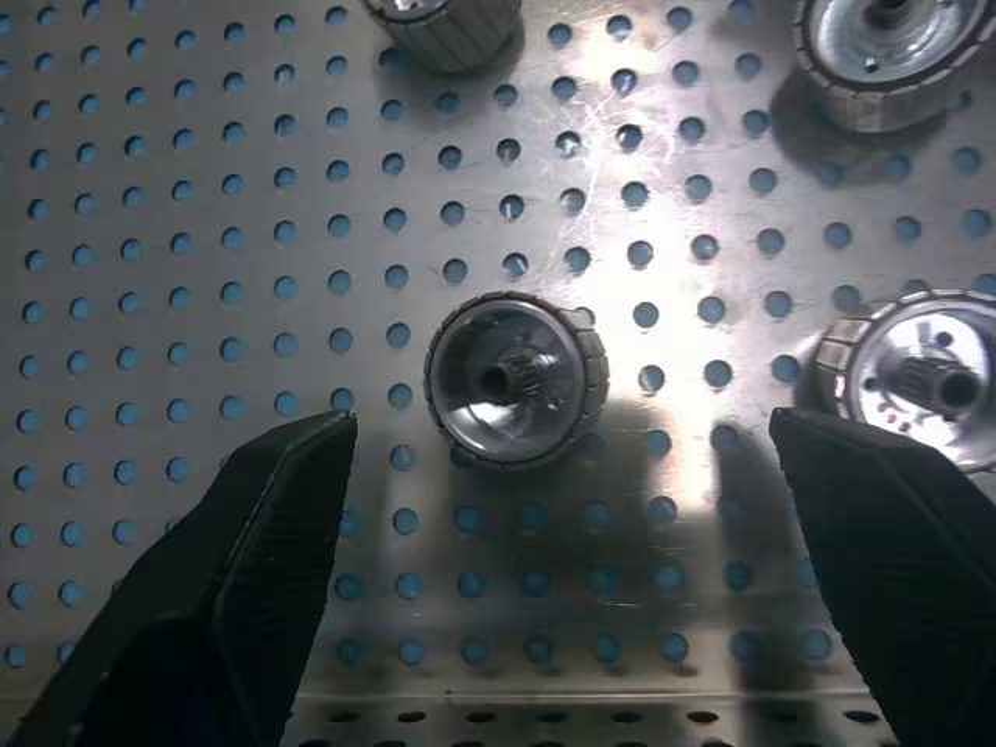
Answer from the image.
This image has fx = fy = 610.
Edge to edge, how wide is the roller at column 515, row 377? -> About 3.6 centimetres
